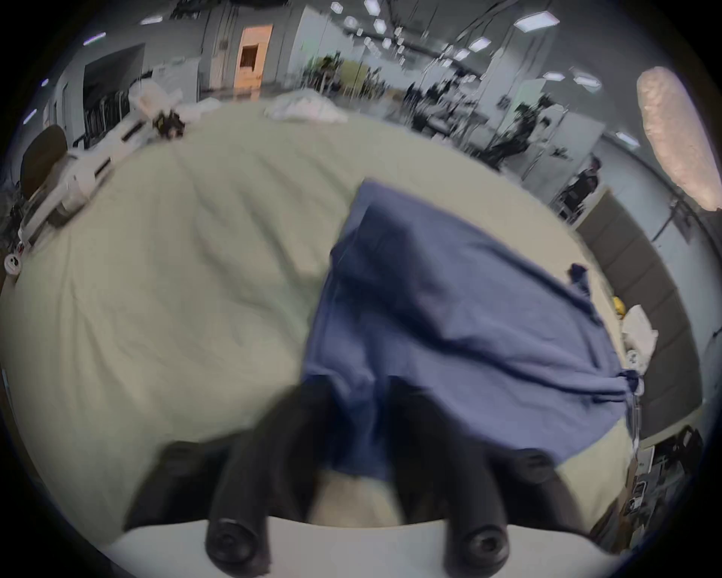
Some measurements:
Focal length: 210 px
Q: In this image, which is closer: the surface at (208, 262) or the surface at (546, 243)?
A: the surface at (546, 243)
B: the surface at (208, 262)
A: B
Q: In this image, which is closer: the surface at (281, 119) or the surface at (222, 221)?
A: the surface at (281, 119)
B: the surface at (222, 221)
A: B
Q: In this image, which is closer: the surface at (332, 151) or the surface at (483, 122)?
A: the surface at (483, 122)
B: the surface at (332, 151)
A: B
Q: Along the viewing direction, how far away is the surface at (473, 379)?
A: 13.2 cm
B: 21.0 cm
A: A
Q: I'd like to know the distance between the surface at (473, 379) and the surface at (332, 151).
A: 7.6 cm
B: 16.0 cm
C: 34.0 cm
A: C
Q: Between the surface at (483, 122) and the surface at (546, 243), how far is it?
A: 209.7 cm
B: 393.0 cm
A: B
Q: what is distance between the surface at (208, 262) and the surface at (222, 221)
A: 9.8 cm
B: 4.7 cm
C: 20.7 cm
A: B
